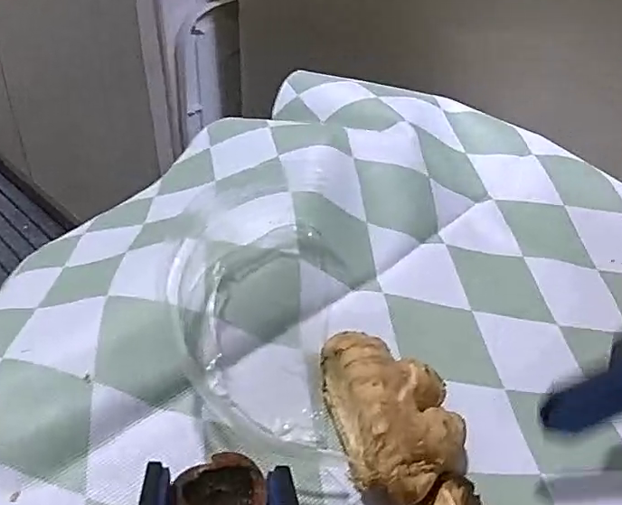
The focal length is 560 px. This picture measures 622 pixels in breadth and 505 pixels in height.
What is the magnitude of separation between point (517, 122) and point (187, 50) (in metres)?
0.293

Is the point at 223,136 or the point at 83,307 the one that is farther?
the point at 223,136

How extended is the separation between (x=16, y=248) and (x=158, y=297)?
83.0 cm

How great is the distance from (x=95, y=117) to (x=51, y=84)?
111mm

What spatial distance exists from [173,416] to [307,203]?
3.39 inches

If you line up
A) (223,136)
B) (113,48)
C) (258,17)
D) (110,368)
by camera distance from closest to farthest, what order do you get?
(110,368)
(223,136)
(258,17)
(113,48)

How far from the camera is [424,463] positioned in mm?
117

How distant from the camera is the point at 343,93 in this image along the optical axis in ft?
0.878

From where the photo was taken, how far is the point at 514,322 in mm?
171

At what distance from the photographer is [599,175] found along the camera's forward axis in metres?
0.219

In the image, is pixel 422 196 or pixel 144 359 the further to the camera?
pixel 422 196

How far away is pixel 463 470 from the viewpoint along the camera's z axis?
0.426 ft

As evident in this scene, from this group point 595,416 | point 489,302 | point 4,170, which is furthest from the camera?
point 4,170

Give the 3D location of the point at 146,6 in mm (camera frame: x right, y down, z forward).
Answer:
(-133, -219, 436)

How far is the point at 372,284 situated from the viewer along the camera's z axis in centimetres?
18.0

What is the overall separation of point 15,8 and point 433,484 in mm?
743

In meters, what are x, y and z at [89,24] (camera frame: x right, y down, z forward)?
(-0.214, -0.243, 0.505)

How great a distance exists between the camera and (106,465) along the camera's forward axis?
12.1 centimetres

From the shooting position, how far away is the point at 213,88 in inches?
20.41

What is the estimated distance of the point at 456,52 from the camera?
0.345 m

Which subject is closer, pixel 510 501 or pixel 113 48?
pixel 510 501

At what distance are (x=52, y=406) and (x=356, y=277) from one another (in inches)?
3.98

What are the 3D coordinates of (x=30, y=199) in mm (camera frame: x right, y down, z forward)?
(-524, -116, 957)
